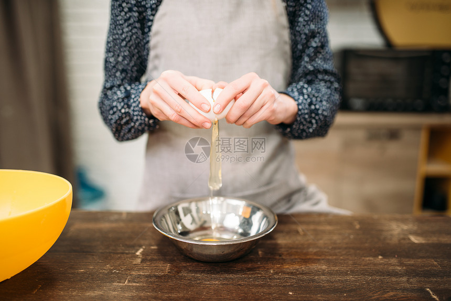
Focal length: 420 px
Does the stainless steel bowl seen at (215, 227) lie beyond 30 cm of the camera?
Yes.
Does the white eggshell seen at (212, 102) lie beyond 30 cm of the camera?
Yes.
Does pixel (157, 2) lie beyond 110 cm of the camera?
No.
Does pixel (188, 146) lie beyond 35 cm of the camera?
Yes.
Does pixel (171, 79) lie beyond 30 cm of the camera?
Yes.
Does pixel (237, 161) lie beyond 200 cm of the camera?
No.
